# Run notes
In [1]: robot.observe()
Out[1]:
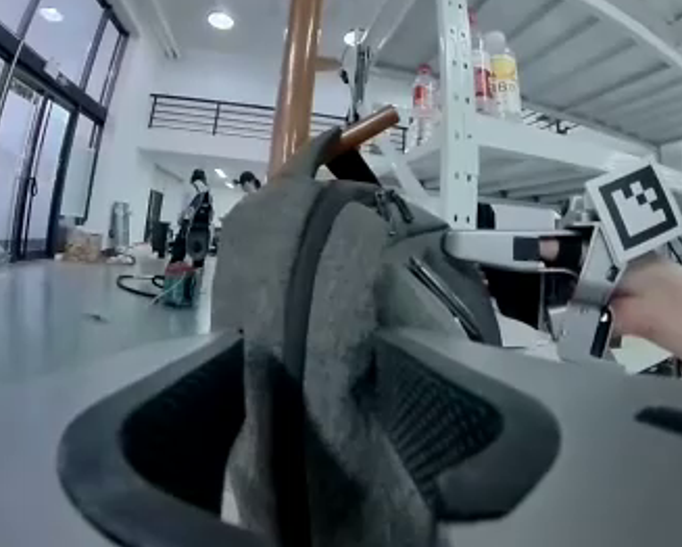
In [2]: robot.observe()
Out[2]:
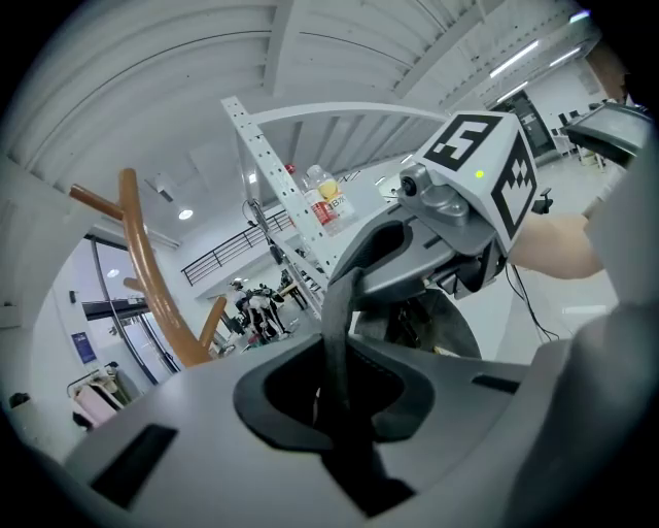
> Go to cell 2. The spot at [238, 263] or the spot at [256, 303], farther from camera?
the spot at [238, 263]
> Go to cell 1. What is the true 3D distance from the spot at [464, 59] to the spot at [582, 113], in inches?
50.5 inches
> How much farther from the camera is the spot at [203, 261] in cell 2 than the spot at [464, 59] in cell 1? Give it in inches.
173.3 inches
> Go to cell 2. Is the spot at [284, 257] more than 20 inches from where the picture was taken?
yes
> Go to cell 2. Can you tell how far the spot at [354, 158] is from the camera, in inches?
38.6 inches
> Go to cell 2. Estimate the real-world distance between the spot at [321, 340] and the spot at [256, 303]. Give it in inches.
135.5 inches
